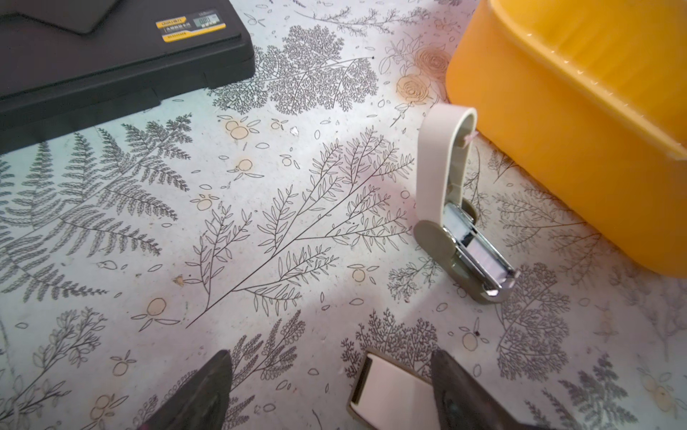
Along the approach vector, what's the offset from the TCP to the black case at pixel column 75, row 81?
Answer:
9.2 cm
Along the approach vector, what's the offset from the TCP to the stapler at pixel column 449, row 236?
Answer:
5.2 cm
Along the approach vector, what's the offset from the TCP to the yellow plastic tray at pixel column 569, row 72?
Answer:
8.0 cm
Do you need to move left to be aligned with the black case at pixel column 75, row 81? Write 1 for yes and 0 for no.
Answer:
1
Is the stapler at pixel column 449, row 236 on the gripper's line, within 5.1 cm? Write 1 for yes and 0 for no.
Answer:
0
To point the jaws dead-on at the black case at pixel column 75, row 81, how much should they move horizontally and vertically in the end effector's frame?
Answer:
14.0 cm to the left, 9.5 cm up
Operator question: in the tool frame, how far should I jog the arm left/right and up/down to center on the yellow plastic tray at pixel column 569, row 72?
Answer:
12.2 cm to the right, 9.8 cm up
